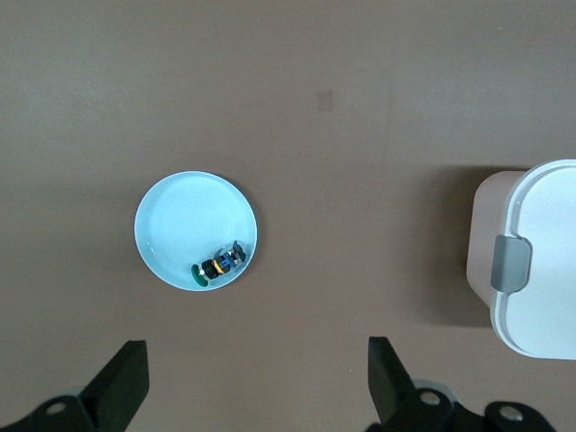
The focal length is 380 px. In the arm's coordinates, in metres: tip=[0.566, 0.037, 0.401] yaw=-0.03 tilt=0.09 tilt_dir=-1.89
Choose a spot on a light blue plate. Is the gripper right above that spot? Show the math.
Light blue plate: at (191, 214)
Where the gripper would land: (284, 197)
Offset right in the image ≈ -0.142 m
Offset up in the image ≈ -0.023 m
Image right, in the arm's axes = (cos(yaw), sin(yaw)) = (cos(-0.03), sin(-0.03)) = (1.000, -0.030)
Image up, in the arm's axes = (-sin(yaw), cos(yaw)) = (0.030, 1.000)
Move = offset right · image right + offset up · image up = -0.142 · (1.000, -0.030) + (-0.023) · (0.030, 1.000) = (-0.143, -0.019) m
New position = tip + move = (0.566, 0.037) + (-0.143, -0.019) = (0.423, 0.018) m
Length of the move = √((-0.143)² + (-0.019)²) = 0.144 m
Lined up (within 0.02 m)? 0.144 ≥ 0.02, so no
